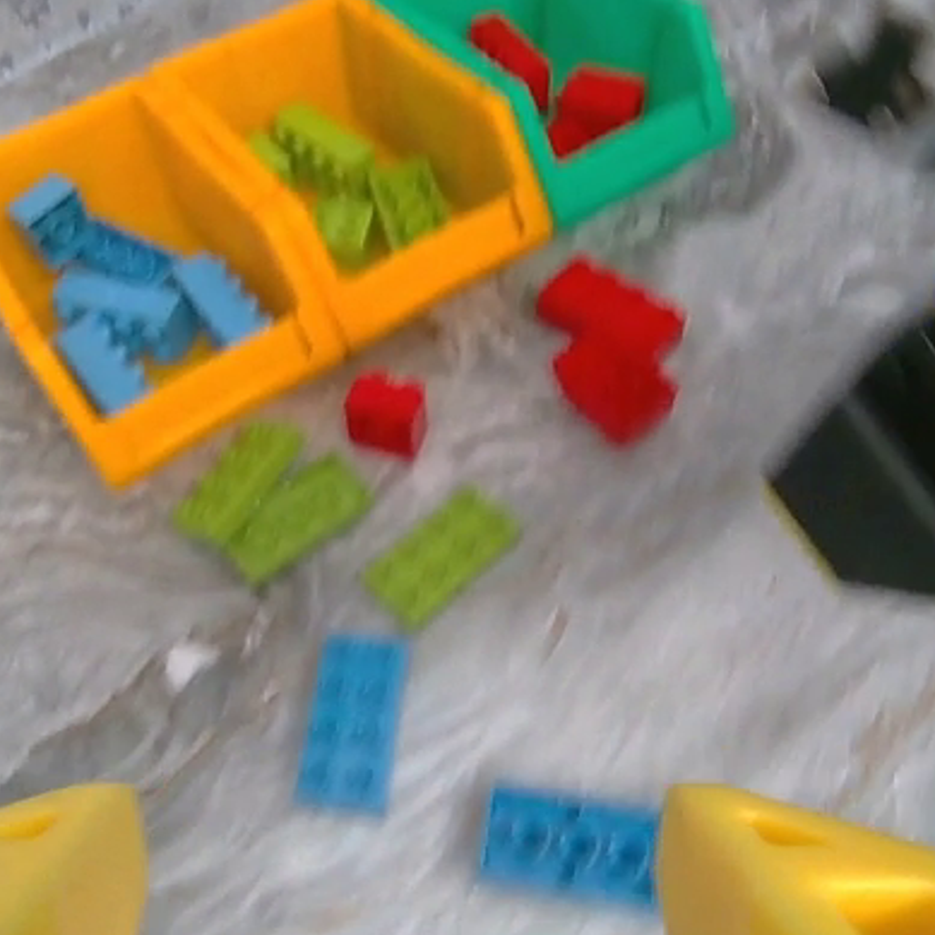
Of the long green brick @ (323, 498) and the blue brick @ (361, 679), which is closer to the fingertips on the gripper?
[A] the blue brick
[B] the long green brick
A
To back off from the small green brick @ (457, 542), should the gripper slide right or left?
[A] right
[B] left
B
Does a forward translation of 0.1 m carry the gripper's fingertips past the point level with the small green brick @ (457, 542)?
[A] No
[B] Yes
A
